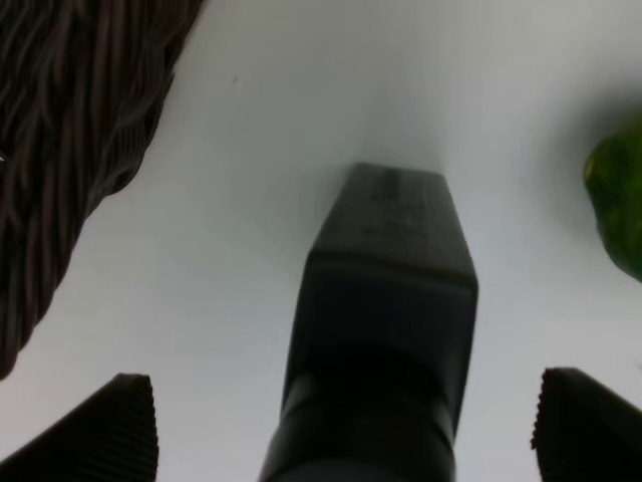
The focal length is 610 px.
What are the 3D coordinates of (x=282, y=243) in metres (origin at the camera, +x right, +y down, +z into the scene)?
(-0.010, 0.002, 0.173)

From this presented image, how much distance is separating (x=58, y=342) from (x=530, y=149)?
158mm

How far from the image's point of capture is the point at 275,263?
0.577 ft

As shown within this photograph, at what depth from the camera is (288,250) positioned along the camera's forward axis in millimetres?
174

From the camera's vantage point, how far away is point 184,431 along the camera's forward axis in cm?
20.1

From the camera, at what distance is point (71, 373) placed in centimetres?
20.6

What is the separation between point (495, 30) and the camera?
0.480 ft

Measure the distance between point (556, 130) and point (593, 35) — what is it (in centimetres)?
2.3

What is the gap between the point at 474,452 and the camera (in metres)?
0.20

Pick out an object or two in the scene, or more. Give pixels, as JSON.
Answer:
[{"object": "dark basket", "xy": [60, 132]}, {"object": "green fruit", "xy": [617, 206]}, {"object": "bottle", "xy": [386, 302]}]

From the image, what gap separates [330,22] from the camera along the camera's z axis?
0.500ft

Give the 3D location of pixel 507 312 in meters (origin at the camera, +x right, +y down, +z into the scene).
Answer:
(0.053, 0.022, 0.174)

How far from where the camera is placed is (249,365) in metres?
0.19

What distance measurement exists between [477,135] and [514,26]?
26 millimetres

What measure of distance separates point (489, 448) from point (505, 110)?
4.19 inches
